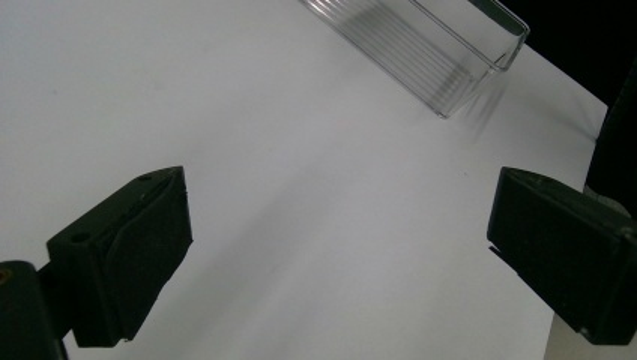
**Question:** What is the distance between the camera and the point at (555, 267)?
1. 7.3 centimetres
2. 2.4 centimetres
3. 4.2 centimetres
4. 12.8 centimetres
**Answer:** 1

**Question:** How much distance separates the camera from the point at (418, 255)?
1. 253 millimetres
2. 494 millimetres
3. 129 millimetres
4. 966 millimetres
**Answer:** 1

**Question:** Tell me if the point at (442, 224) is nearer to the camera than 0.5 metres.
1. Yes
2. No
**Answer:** 1

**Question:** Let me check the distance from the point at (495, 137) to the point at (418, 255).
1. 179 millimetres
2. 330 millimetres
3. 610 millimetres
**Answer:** 1

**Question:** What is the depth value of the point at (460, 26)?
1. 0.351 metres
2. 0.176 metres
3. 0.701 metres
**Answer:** 1

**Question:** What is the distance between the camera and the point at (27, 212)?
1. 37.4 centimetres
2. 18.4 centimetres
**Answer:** 2

